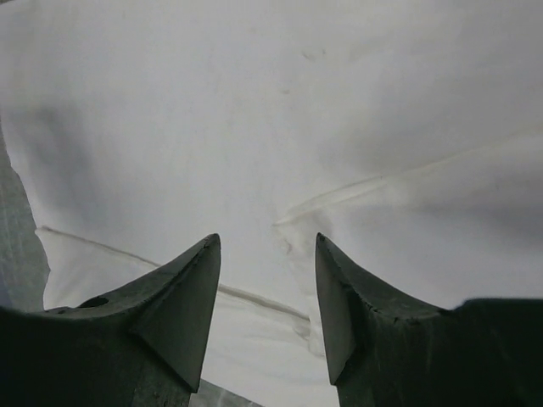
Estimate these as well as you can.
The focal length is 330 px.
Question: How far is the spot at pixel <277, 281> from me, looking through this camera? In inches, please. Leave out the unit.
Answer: 9.6

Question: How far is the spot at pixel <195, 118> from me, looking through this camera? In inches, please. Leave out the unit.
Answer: 9.6

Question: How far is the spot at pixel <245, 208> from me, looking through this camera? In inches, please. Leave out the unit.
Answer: 9.5

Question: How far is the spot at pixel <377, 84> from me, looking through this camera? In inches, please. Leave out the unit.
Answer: 6.8

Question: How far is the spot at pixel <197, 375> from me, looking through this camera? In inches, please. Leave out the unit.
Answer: 4.3

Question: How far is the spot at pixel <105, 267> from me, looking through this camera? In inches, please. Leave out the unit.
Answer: 14.8

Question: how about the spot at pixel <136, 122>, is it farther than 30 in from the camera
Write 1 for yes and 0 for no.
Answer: 0

